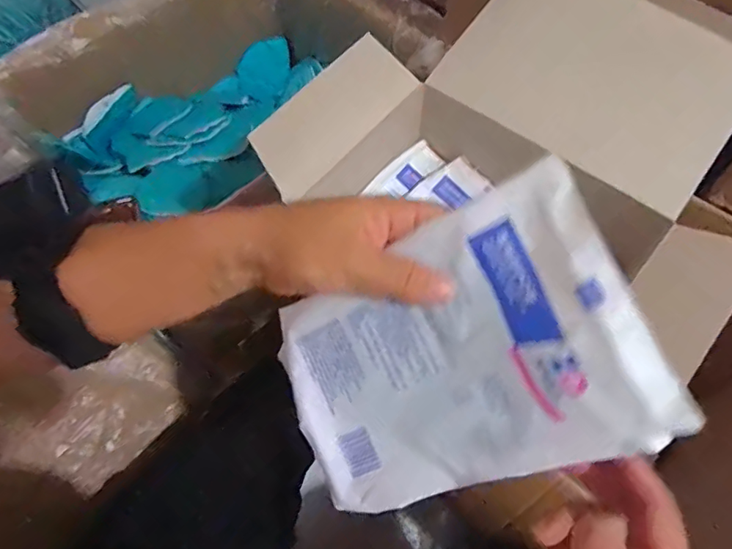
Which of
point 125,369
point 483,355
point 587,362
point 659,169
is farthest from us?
point 125,369

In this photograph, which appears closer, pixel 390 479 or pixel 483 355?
pixel 483 355

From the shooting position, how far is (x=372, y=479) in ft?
0.930

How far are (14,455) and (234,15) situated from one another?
2.655ft

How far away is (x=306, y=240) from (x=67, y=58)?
0.761 meters

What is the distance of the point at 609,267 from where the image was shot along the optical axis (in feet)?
0.706

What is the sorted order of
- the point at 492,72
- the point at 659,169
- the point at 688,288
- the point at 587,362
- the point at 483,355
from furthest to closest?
the point at 492,72, the point at 659,169, the point at 688,288, the point at 483,355, the point at 587,362

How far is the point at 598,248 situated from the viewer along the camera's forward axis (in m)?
0.217

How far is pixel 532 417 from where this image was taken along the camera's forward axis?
0.238 metres

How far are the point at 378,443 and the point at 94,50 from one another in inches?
32.41

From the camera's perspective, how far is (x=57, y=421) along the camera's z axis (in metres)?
0.554

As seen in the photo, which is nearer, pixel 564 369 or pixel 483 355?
pixel 564 369

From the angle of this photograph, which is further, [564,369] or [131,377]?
[131,377]

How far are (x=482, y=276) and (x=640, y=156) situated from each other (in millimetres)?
323

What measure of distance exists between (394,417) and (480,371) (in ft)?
0.188

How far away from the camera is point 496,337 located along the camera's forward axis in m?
0.246

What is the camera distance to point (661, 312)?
1.231 ft

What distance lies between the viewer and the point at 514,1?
19.28 inches

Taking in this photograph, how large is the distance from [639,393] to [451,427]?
92 millimetres

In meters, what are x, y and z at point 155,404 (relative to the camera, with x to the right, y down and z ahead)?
(-0.253, 0.157, 0.611)

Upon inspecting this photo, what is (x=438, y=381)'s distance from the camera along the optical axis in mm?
265

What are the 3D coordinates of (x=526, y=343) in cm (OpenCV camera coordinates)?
(7.5, 3.2, 23.5)

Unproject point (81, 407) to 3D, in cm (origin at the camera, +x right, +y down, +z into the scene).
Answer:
(-31.7, 14.9, 56.6)
